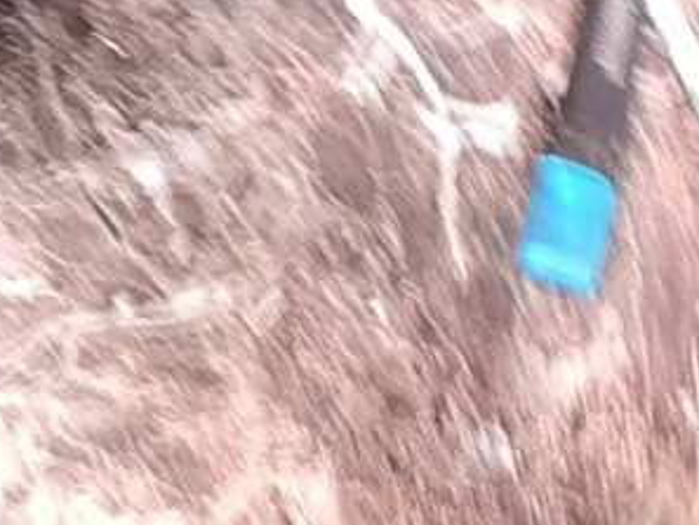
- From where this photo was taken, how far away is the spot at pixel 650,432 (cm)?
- Around 25.0 cm.
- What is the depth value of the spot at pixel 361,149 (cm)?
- I'd estimate 23.8 cm.
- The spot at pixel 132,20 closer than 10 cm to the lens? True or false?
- false
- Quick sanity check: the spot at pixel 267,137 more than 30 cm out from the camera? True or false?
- false
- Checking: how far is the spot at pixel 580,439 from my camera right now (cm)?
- Roughly 24.4 cm from the viewpoint.
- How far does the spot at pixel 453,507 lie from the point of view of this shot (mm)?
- Maybe 233 mm.
